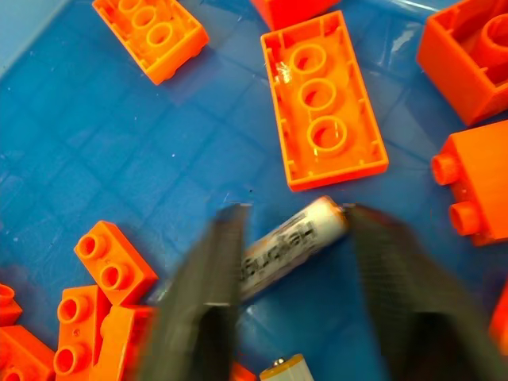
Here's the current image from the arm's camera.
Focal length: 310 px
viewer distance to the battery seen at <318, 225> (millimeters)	97
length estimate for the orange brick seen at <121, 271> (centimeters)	3.3
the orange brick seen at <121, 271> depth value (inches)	4.5
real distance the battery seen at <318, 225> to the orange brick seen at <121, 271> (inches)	2.9
